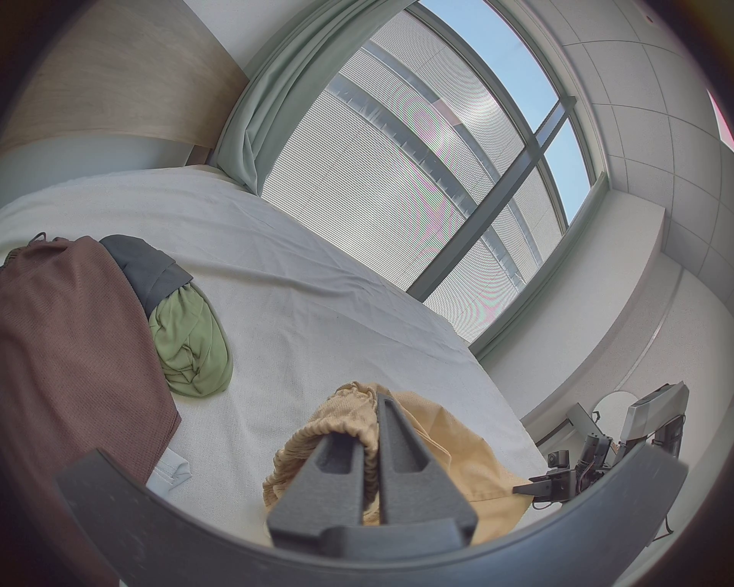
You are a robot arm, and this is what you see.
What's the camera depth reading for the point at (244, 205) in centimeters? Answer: 65.4 centimeters
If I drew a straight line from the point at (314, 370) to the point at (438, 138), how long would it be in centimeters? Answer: 141.0 centimeters
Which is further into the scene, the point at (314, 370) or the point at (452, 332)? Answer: the point at (452, 332)
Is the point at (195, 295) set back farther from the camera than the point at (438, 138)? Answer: no
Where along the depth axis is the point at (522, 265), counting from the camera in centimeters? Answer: 157.6 centimeters
